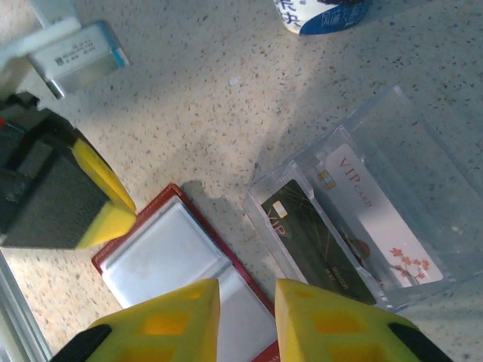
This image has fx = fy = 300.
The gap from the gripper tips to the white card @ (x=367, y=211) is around 4.1 in.
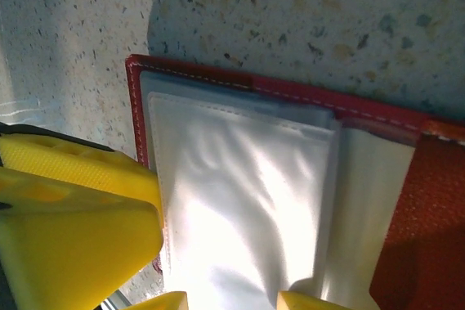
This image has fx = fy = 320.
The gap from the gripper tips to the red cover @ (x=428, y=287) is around 2.0 in.
